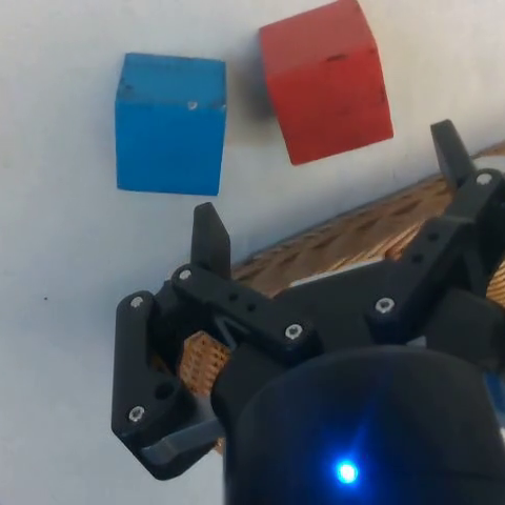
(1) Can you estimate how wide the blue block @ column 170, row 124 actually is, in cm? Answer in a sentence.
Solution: Measured across, the blue block @ column 170, row 124 comes to 4.9 cm.
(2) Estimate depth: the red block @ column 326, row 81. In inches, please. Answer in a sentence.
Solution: Looking through the camera, the red block @ column 326, row 81 is about 10.8 in away.
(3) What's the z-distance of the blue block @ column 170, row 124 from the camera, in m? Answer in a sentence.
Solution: Looking through the camera, the blue block @ column 170, row 124 is about 0.288 m away.
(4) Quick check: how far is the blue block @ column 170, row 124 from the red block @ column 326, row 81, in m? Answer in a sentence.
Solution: Measured in 3D, the distance from the blue block @ column 170, row 124 to the red block @ column 326, row 81 is 0.071 m.
